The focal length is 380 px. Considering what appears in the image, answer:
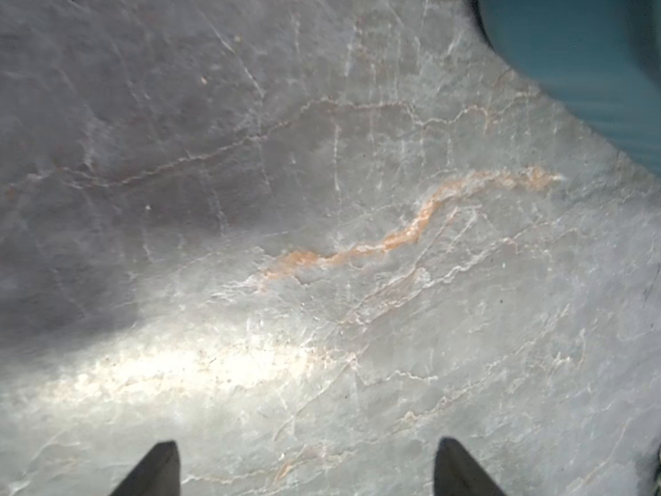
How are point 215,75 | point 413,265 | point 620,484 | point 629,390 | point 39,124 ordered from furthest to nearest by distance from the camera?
point 620,484, point 629,390, point 413,265, point 215,75, point 39,124

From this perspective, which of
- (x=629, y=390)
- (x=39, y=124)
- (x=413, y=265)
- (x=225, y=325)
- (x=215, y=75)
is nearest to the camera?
(x=39, y=124)

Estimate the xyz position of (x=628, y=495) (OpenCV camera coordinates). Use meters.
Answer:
(0.290, 0.228, 0.410)

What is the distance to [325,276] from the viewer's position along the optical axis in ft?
0.499

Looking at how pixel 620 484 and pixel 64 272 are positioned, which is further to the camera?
pixel 620 484

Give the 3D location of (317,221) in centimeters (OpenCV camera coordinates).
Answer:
(-0.6, -1.0, 14.4)

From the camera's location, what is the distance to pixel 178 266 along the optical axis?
12.1 centimetres

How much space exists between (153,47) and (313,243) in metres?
0.079

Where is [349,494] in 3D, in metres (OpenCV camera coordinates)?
(0.009, 0.113, 0.192)

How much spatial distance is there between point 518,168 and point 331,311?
116 mm

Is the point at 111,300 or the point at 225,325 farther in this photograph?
the point at 225,325

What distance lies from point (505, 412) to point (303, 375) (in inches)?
6.06

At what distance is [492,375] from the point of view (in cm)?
23.0

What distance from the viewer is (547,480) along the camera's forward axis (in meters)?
0.303

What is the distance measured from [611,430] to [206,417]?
1.158 ft

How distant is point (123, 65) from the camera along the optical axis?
100 mm

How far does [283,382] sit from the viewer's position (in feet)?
0.506

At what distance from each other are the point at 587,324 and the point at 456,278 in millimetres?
140

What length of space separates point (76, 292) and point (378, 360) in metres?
0.125

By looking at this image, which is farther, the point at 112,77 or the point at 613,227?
the point at 613,227

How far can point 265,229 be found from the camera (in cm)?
13.4

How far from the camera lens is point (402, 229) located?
16.7 centimetres

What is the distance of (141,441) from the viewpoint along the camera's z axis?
0.128 meters
